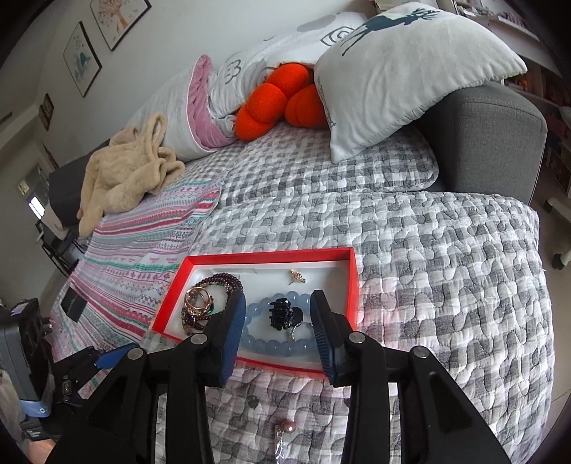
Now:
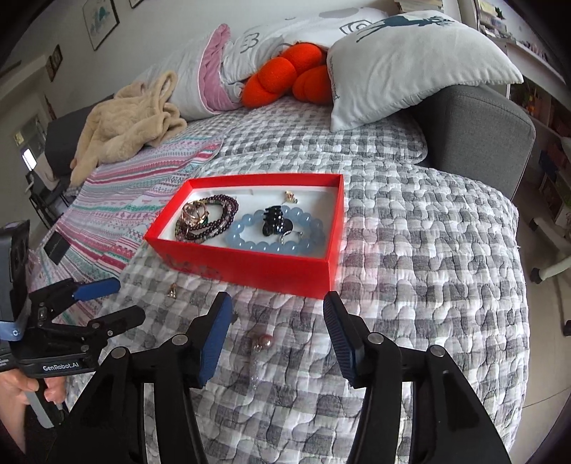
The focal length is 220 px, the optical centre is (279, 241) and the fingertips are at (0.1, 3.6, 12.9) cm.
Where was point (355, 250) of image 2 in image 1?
[373, 321]
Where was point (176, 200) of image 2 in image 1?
[178, 279]
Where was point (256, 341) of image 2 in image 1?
[278, 427]
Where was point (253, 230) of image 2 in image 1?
[261, 321]
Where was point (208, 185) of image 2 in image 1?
[209, 262]
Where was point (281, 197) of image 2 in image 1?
[287, 276]
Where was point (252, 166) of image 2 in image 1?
[254, 222]
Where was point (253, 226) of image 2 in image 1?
[261, 316]
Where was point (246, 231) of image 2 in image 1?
[254, 322]
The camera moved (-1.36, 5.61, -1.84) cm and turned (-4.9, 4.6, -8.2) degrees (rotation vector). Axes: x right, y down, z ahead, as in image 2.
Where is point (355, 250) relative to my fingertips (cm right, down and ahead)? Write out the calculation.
Match in image 1: (373, 321)
Lens distortion: too large to triangulate
Estimated depth ≈ 19.8 cm
Right of the camera ≈ 7.2 cm
Down from the camera ≈ 0.9 cm
Offset = (right, down, depth) - fingertips = (7.2, 0.9, 19.8) - (0.1, 3.6, 12.9) = (7.1, -2.7, 6.9) cm
Between the fingers? no
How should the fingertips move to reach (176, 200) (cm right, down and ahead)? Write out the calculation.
Match in image 1: (178, 279)
Lens distortion: too large to triangulate
Estimated depth ≈ 22.8 cm
Right of the camera ≈ -11.7 cm
Down from the camera ≈ -4.6 cm
Offset = (right, down, depth) - fingertips = (-11.7, -4.6, 22.8) - (0.1, 3.6, 12.9) = (-11.8, -8.2, 9.9) cm
Between the fingers? no
